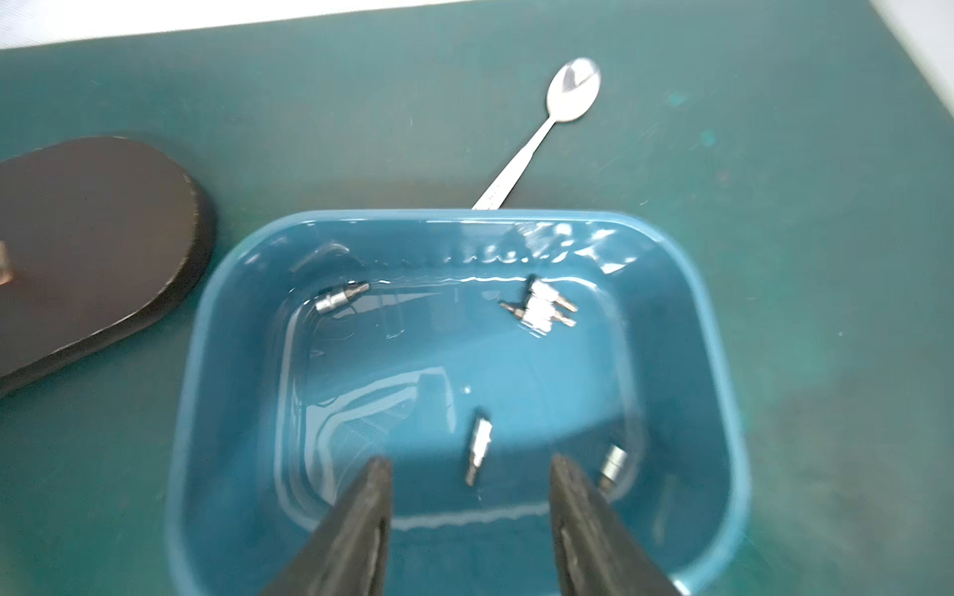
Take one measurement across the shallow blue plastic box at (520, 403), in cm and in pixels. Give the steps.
Actual span ≈ 24.1 cm
Edges: (181, 403), (734, 403)
Span in the image = 734 − 181 = 553 px
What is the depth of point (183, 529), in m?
0.124
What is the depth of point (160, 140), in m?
0.227
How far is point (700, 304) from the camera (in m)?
0.164
